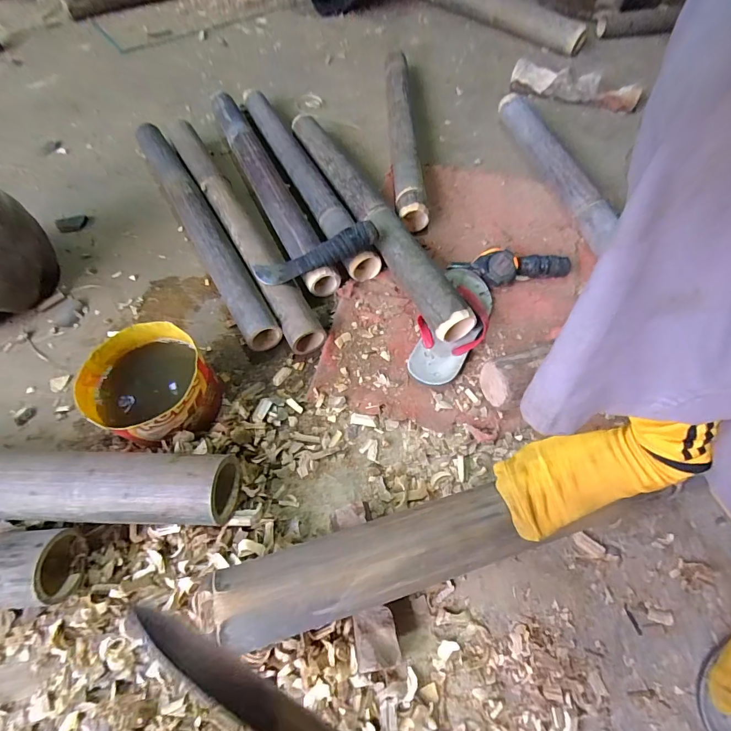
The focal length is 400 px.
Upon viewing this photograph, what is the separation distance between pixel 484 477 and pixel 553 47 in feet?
3.55

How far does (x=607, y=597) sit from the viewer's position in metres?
0.45

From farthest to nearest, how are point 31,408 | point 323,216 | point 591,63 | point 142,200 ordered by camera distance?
1. point 591,63
2. point 142,200
3. point 323,216
4. point 31,408

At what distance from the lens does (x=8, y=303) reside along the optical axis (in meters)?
0.63

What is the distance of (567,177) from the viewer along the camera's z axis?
0.72 metres

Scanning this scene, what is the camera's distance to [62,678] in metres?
0.41

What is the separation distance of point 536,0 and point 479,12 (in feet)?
0.63

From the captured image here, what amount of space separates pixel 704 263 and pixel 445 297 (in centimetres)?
39.7

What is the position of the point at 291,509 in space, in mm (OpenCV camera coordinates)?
(-94, 182, 505)

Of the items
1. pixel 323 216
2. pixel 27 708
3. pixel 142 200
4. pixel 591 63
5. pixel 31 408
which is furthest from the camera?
pixel 591 63

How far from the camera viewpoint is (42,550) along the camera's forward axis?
40.7cm

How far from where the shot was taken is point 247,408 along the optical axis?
21.95 inches

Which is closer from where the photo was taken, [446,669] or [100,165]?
[446,669]

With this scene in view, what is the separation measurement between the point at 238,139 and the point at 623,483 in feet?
2.95

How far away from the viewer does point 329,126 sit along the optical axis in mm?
918

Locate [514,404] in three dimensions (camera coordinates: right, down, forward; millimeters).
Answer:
(198, 52, 529)

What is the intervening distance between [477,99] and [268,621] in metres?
1.08

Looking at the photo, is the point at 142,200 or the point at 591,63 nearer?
the point at 142,200

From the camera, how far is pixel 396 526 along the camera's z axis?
408 mm

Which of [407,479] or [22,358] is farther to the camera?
[22,358]

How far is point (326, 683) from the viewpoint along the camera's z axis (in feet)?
1.32

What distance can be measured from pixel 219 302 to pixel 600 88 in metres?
0.94

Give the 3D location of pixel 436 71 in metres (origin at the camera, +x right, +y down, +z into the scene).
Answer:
(0.178, -0.735, 0.992)
